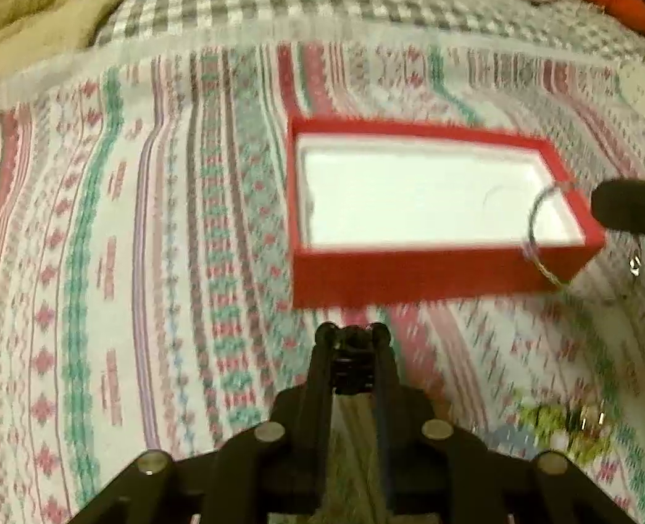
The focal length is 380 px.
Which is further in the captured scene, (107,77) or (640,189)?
(107,77)

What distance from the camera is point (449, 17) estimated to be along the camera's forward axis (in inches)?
14.46

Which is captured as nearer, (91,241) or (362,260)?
(362,260)

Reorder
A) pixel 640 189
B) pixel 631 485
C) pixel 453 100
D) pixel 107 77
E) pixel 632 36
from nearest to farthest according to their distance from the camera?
pixel 640 189, pixel 631 485, pixel 107 77, pixel 453 100, pixel 632 36

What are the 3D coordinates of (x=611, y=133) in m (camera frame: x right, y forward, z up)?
(0.327, 0.324, 0.150)

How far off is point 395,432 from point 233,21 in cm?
37.4

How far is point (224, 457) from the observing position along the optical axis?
0.070 m

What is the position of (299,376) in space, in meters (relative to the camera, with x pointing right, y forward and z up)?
(-0.012, 0.181, -0.056)

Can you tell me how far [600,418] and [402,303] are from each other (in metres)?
0.149

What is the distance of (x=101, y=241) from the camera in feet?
0.687

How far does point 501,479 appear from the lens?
6.5 centimetres

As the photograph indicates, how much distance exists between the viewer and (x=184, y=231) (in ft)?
0.715

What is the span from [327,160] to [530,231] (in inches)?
5.01

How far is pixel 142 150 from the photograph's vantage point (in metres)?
0.250

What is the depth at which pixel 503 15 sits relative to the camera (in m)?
0.395

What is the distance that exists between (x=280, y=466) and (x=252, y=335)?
0.119 metres

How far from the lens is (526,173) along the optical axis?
230 millimetres

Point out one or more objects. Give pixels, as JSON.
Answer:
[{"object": "thin silver bangle", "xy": [545, 234]}]
